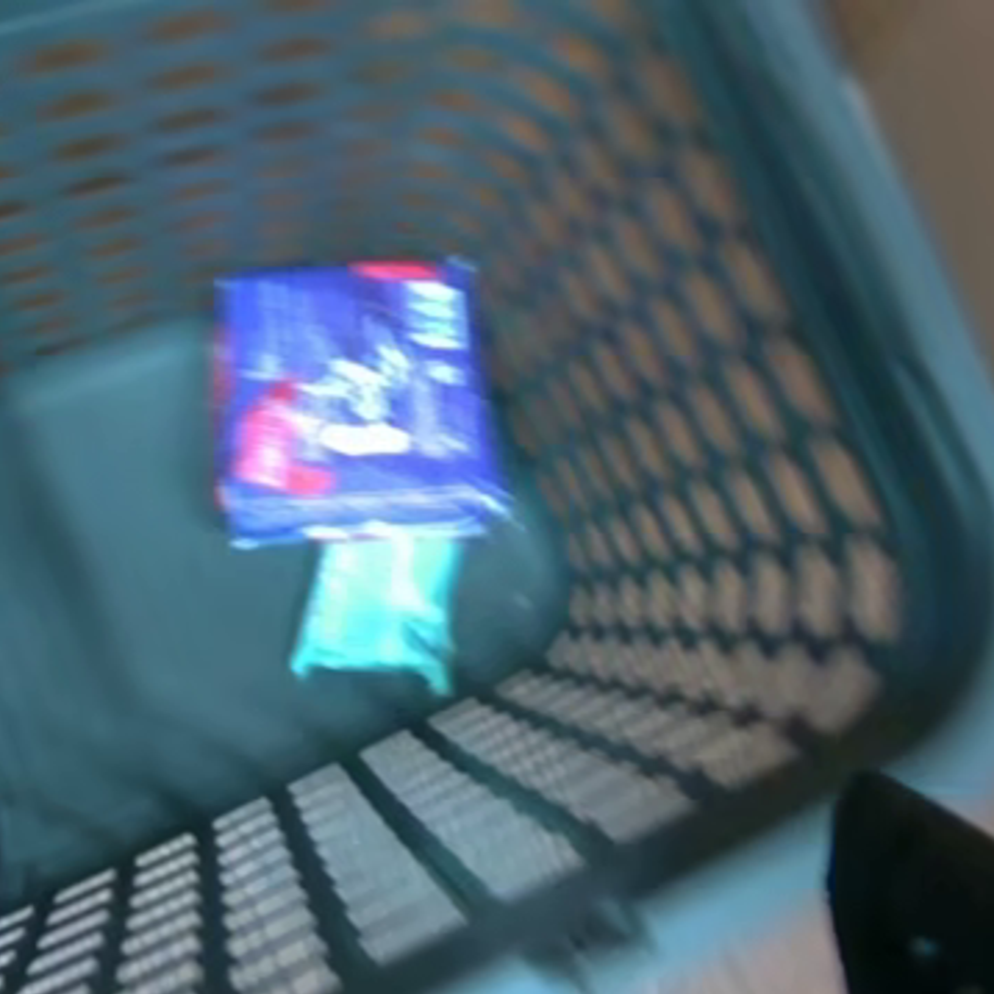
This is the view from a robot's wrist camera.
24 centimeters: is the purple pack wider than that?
No
